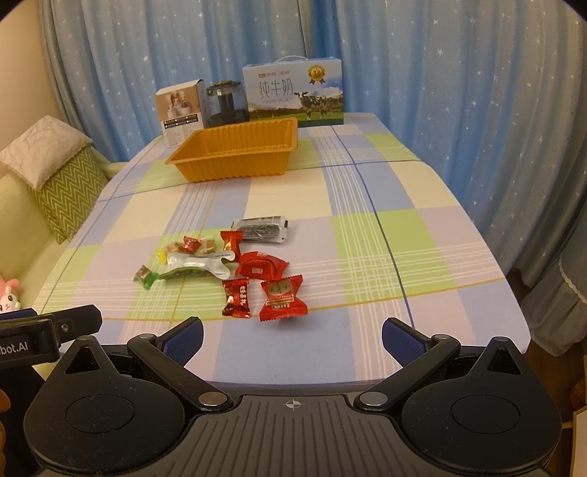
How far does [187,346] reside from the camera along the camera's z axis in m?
0.103

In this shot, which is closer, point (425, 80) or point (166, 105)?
point (166, 105)

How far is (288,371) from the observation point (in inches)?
10.33

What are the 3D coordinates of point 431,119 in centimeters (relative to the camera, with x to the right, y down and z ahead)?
(49.7, -48.1, 80.7)

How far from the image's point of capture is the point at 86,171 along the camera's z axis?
3.425ft

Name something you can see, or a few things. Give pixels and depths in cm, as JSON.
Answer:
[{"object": "red square packet", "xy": [283, 298], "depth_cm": 29.0}, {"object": "dark red candy", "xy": [237, 298], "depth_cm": 31.7}]

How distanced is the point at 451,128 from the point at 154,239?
980mm

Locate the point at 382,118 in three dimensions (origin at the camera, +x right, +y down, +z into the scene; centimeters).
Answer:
(32.0, -48.4, 86.3)

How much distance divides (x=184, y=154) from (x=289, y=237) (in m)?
0.349

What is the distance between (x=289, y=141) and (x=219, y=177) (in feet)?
0.570

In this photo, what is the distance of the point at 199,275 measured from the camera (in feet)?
1.205

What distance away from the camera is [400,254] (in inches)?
14.24

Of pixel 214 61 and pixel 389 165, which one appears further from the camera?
pixel 214 61

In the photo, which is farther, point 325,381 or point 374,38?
point 374,38

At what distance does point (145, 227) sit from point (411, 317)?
18.48 inches

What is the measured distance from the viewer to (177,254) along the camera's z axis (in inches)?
14.74

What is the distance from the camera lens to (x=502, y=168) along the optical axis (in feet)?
2.792

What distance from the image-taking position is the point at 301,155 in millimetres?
602
